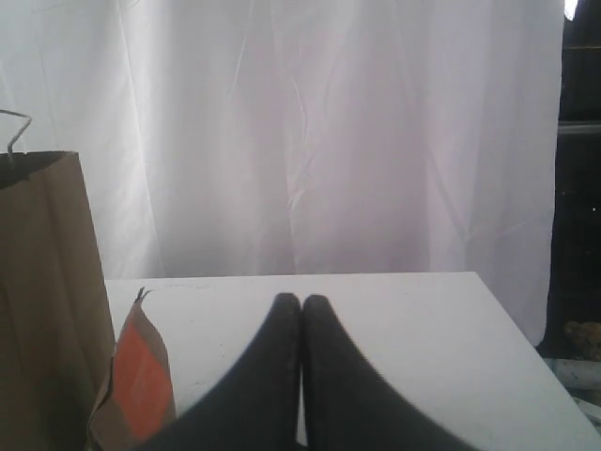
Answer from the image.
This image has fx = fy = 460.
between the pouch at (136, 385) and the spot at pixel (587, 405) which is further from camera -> The spot at pixel (587, 405).
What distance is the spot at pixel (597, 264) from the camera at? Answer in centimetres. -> Approx. 148.9 centimetres.
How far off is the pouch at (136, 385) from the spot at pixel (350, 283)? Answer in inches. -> Approx. 18.0 inches.
